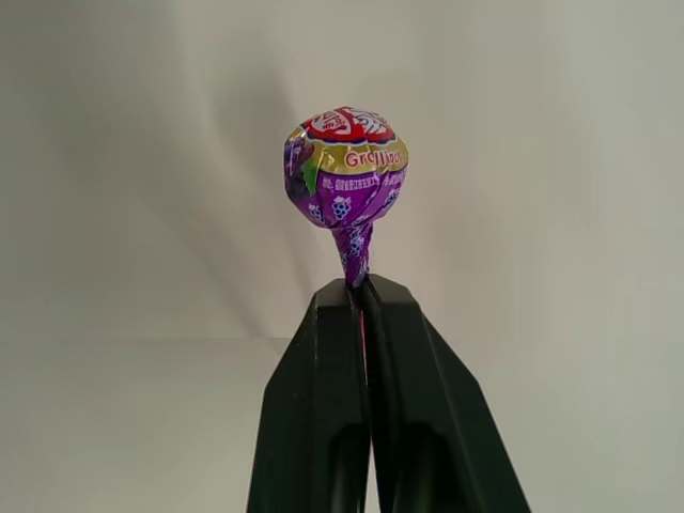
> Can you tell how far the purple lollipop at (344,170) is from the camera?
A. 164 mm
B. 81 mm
B.
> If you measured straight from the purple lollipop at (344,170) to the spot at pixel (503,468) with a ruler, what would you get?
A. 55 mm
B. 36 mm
A.
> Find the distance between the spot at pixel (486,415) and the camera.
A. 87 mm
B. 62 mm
B.
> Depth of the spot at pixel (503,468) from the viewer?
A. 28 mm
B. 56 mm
B.
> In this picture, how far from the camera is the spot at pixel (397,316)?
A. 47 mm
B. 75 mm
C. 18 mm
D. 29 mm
B.
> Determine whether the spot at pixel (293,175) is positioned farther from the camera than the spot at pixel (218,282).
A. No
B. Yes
A.
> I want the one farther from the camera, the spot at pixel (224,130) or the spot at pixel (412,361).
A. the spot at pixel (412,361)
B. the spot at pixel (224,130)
B.
